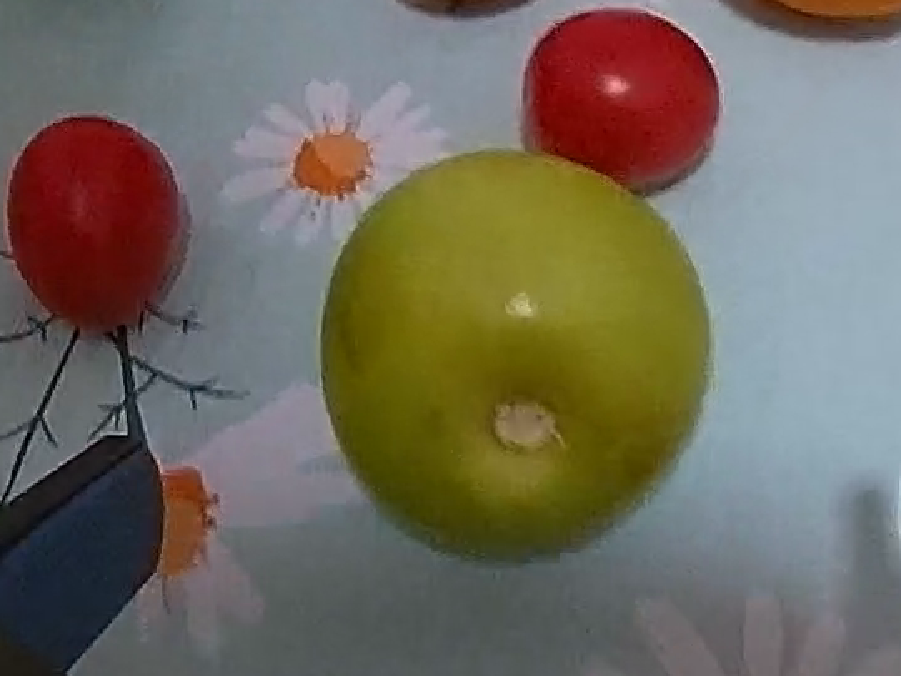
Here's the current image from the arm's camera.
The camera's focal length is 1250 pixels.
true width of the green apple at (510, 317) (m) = 0.050
